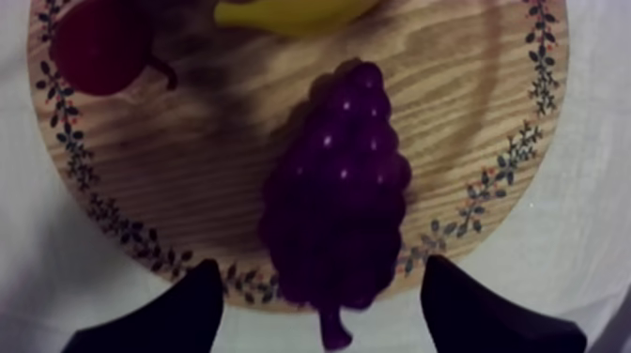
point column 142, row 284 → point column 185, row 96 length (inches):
5.5
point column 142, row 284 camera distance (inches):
9.1
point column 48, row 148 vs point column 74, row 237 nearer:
point column 48, row 148
